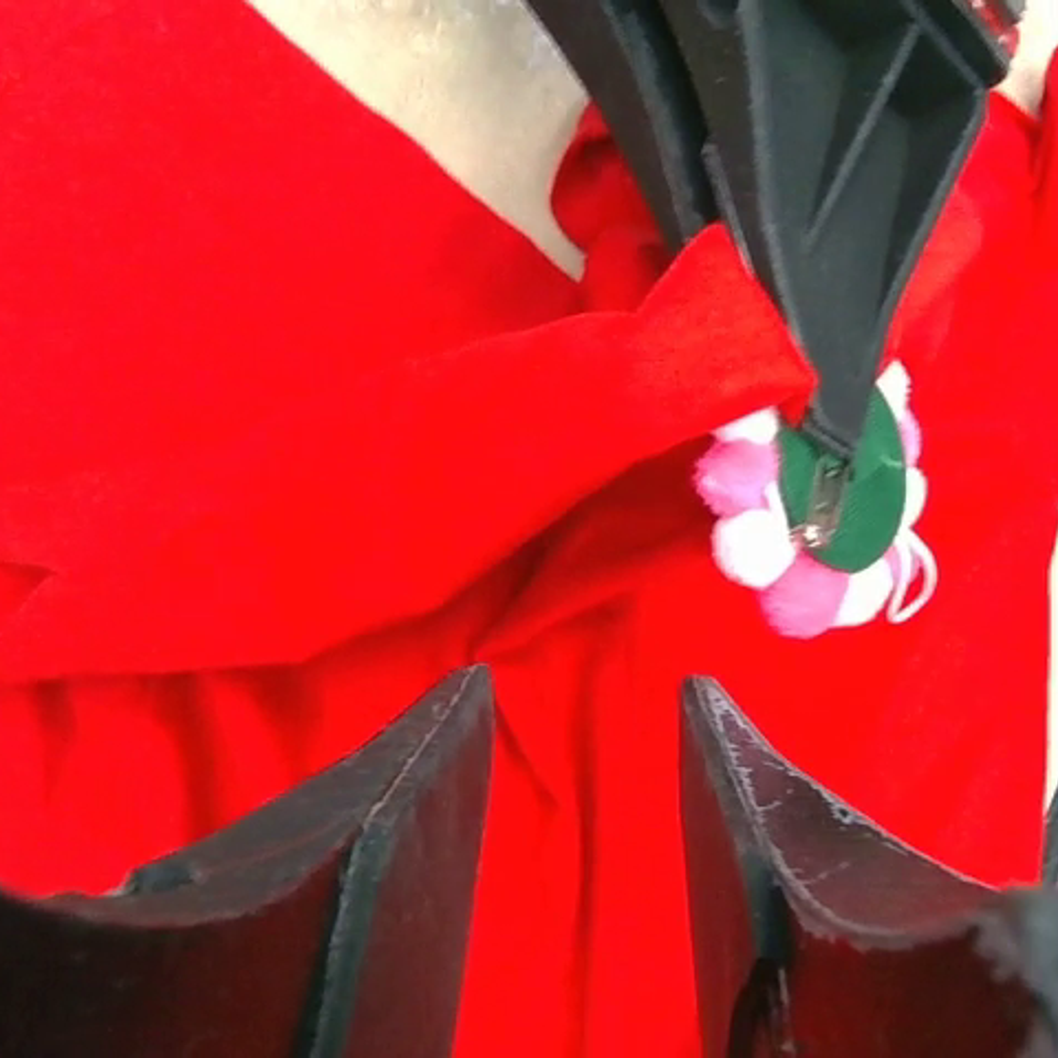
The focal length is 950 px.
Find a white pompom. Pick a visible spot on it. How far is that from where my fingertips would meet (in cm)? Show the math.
Where the fingertips would meet: at (584, 690), depth ≈ 14.8 cm
White pompom: at (752, 545), depth ≈ 17.6 cm
Ahead = object depth - fingertip depth = 17.6 - 14.8 = 2.8 cm
Right of the fingertips ≈ 3.0 cm
Down from the fingertips ≈ -2.2 cm
Distance = √(ahead² + right² + down²) = √(2.8² + 3.0² + (-2.2)²) = 4.7 cm
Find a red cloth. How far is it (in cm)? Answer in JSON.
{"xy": [195, 263], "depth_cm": 24.7}
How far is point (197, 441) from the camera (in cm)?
23.1
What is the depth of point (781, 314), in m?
0.173
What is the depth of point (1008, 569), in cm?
33.5
